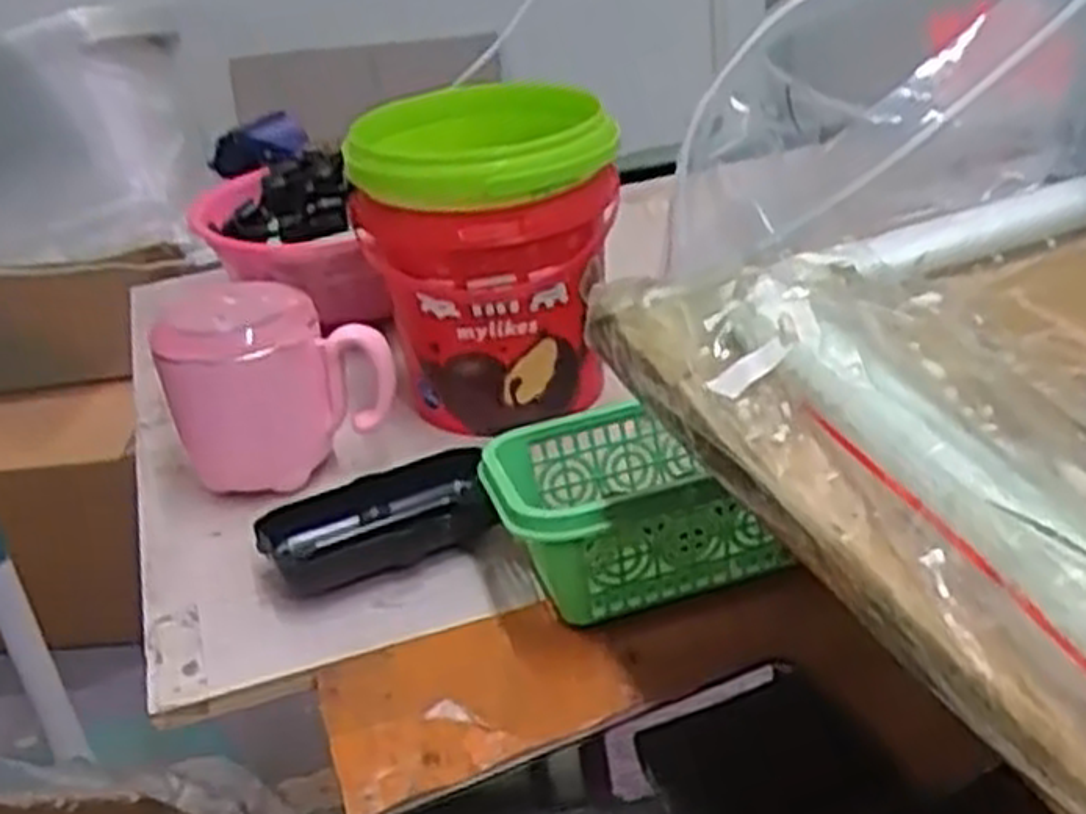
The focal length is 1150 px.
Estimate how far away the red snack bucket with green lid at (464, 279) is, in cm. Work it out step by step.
Opposite edges: (482, 83), (479, 435)
Real span ≈ 18.6 cm
Span in pixels = √((482 - 479)² + (435 - 83)²) = 352 px
Depth = focal length · real span / span in pixels = 1150 · 18.6 / 352 = 60.8 cm
